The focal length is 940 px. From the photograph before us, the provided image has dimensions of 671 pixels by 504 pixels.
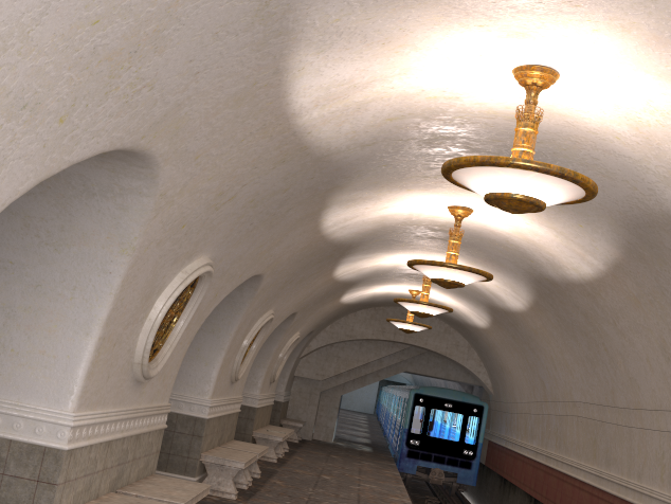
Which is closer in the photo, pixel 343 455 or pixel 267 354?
pixel 267 354

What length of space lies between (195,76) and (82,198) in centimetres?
168

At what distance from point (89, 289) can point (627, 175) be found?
4.29 meters

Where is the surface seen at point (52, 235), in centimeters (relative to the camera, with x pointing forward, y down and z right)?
(643, -11, -194)

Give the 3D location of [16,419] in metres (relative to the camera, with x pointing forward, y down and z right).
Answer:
(6.61, 1.18, -2.24)

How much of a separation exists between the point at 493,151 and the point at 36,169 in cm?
486

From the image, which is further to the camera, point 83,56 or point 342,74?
point 342,74

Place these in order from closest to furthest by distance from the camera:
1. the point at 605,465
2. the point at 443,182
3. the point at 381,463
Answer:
the point at 443,182 → the point at 605,465 → the point at 381,463

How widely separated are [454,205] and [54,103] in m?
7.28

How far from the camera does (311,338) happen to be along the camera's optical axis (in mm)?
24451

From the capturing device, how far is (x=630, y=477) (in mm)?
12166

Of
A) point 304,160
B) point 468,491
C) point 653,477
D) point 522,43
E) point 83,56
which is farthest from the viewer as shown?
point 468,491

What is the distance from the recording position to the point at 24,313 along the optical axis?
6667 mm

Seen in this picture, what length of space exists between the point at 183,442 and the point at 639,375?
5.90 m

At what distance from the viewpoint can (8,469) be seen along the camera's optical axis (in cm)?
656

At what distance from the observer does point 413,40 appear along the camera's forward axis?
5.63 m

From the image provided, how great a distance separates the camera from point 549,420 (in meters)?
17.5

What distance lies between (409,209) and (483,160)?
5501 millimetres

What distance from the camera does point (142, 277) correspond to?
6980 millimetres

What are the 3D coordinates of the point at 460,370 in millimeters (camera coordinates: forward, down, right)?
(27356, 3435, 3653)

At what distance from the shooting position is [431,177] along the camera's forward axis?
9468 millimetres

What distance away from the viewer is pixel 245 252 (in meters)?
9.51

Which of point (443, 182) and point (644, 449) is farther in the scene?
point (644, 449)
